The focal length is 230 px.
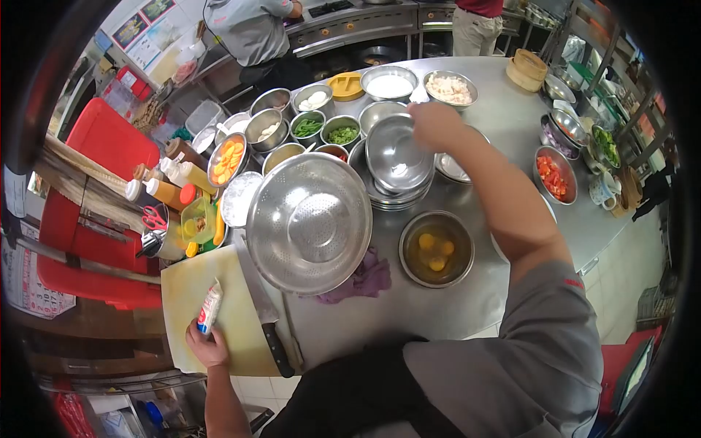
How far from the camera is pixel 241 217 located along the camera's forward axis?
54.7cm

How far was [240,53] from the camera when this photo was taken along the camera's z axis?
2.424ft

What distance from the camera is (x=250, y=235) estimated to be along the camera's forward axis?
438 millimetres

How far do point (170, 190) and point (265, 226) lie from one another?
14.81 inches

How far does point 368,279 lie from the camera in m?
0.451

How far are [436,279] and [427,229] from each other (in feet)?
0.370

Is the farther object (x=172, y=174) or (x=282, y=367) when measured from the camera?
(x=172, y=174)

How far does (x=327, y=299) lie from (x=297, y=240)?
142 mm

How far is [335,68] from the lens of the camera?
5.113ft

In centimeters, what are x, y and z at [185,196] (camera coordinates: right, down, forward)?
(-46.9, -8.3, 54.5)

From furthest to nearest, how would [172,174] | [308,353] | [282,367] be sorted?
[172,174] → [308,353] → [282,367]

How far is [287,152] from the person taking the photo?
0.522m

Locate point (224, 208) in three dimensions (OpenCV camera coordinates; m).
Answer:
(-0.292, -0.040, 0.499)

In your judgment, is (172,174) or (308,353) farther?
(172,174)

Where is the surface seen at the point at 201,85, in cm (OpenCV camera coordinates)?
(-103.0, -101.0, 115.5)

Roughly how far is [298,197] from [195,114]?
1.601 metres

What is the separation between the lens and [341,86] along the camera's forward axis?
653 mm

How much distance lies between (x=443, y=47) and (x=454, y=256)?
2161mm

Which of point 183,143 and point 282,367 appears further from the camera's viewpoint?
point 183,143

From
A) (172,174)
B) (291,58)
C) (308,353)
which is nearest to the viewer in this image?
(308,353)

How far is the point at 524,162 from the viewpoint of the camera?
496 millimetres

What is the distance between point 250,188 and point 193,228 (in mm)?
231

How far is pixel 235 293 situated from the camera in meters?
0.485
